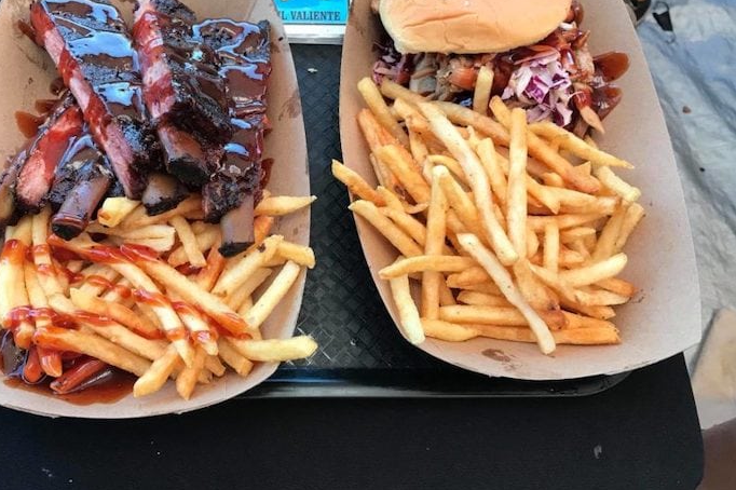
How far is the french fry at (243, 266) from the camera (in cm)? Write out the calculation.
Edge pixels: (212, 292), (282, 238)
True size ~ 3.8 cm
Size in pixels = sqrt((282 - 212)**2 + (292 - 238)**2) = 88 px
Focal length ~ 730 px
Distance = focal length * true size / size in pixels = 730 * 3.8 / 88 = 31.5 cm
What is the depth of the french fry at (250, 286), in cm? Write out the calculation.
Edge pixels: (229, 307), (271, 269)
True size ~ 2.5 cm
Size in pixels = sqrt((271 - 229)**2 + (307 - 269)**2) = 57 px
Distance = focal length * true size / size in pixels = 730 * 2.5 / 57 = 32.0 cm
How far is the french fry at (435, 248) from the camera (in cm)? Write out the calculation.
Edge pixels: (441, 166), (429, 321)
True size ~ 7.1 cm
Size in pixels = sqrt((441 - 429)**2 + (321 - 166)**2) = 155 px
Distance = focal length * true size / size in pixels = 730 * 7.1 / 155 = 33.4 cm
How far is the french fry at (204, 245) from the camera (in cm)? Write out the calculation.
Edge pixels: (167, 262), (219, 235)
True size ~ 2.7 cm
Size in pixels = sqrt((219 - 167)**2 + (262 - 235)**2) = 59 px
Distance = focal length * true size / size in pixels = 730 * 2.7 / 59 = 33.4 cm
